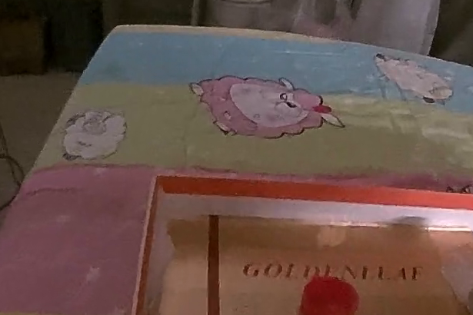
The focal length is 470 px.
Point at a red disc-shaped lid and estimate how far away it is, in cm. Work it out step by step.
Location: (331, 302)
Edges: (301, 298), (356, 309)
Size in the image = √((356 - 301)² + (309 - 298)²) = 56 px
Real size ≈ 3.0 cm
Depth = focal length · real size / size in the image = 470 · 3.0 / 56 = 25.2 cm
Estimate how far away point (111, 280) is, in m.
0.254
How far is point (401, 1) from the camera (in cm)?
128.0
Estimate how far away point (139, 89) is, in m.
0.409
